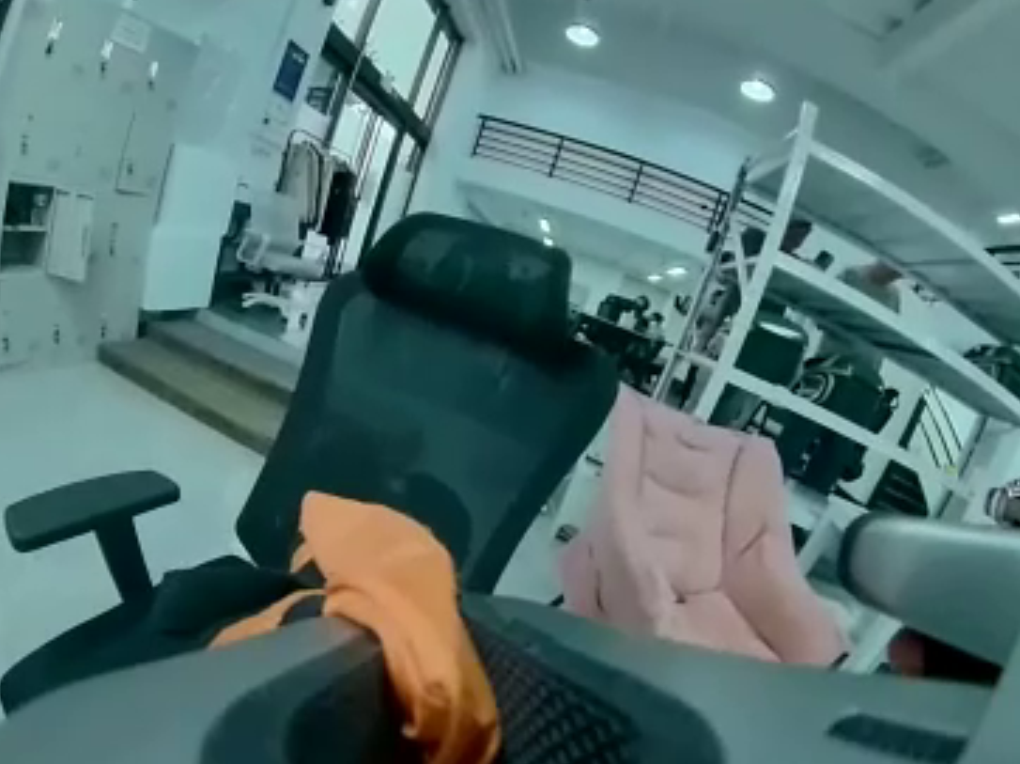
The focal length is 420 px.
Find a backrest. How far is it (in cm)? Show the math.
Location: (446, 398)
Endpoints: (303, 365), (569, 467)
Size in pixels = √((569 - 303)² + (467 - 365)²) = 285 px
Real size ≈ 47.2 cm
Depth = focal length × real size / size in pixels = 420 × 47.2 / 285 = 69.6 cm
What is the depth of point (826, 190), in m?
1.26
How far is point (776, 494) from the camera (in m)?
1.12
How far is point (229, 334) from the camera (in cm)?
254.0
